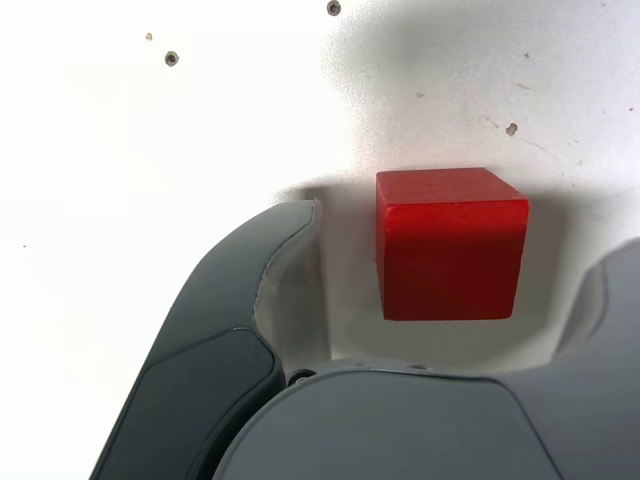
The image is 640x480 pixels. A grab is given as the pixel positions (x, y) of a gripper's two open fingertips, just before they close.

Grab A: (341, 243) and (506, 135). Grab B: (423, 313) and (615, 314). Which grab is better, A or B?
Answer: A

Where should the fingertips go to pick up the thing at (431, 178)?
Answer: [[331, 228], [536, 231]]

